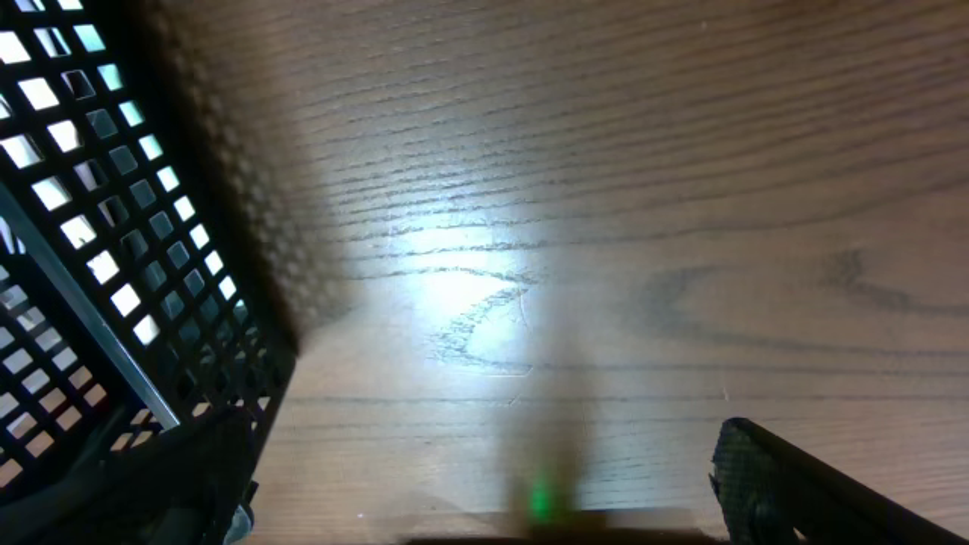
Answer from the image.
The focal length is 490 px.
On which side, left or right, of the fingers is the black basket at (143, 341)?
Left
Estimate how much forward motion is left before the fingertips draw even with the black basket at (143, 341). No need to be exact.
Around 6 centimetres
